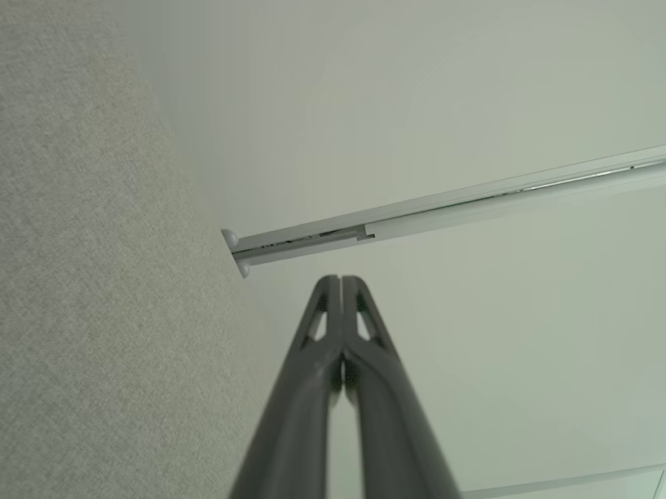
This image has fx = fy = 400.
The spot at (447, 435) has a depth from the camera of 104.5 cm.
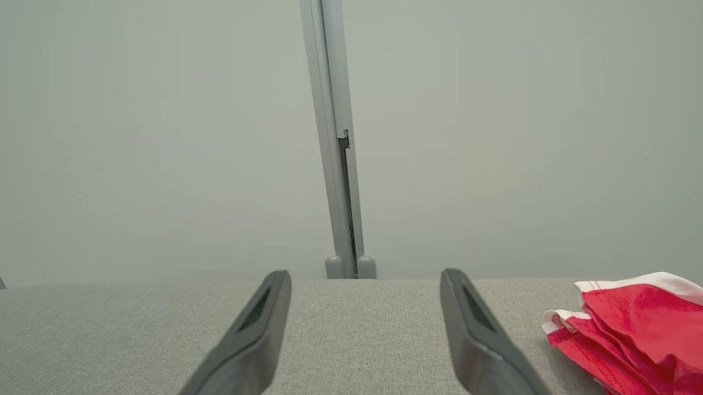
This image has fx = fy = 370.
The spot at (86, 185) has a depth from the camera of 83.7 cm.
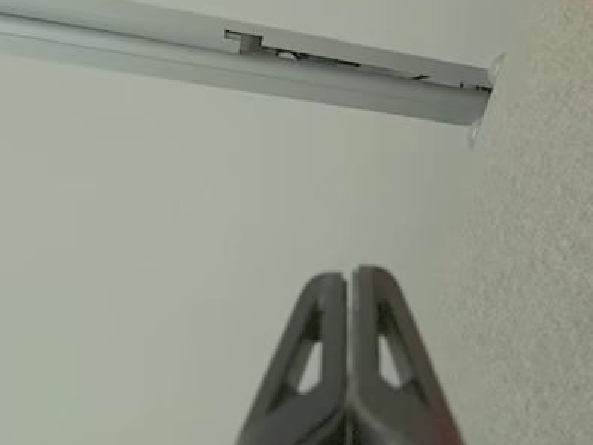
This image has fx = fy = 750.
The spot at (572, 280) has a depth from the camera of 26.7 cm.
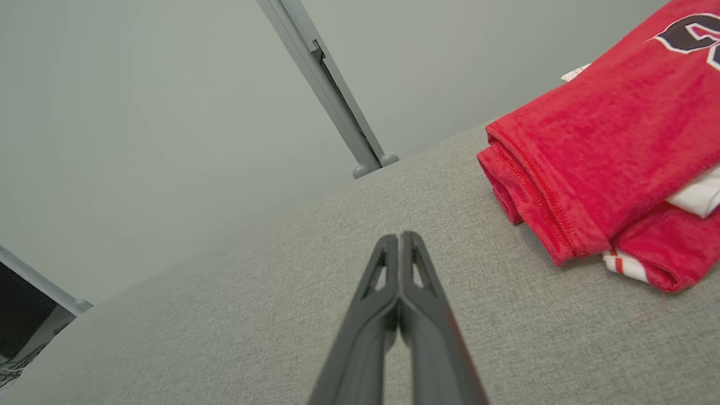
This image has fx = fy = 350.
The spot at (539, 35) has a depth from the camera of 61.3 cm.
